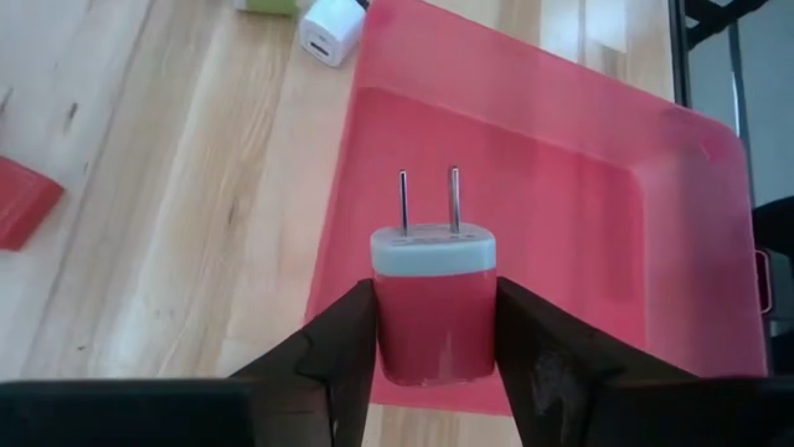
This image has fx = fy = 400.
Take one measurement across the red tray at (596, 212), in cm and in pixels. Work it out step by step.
True size ≈ 25.6 cm
Edges: (340, 156), (748, 215)
Size in the image = √((748 − 340)² + (215 − 156)²) = 412 px
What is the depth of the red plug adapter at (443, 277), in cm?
8.9
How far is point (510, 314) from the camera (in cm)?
8.8
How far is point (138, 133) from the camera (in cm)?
20.7
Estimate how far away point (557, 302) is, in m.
0.27
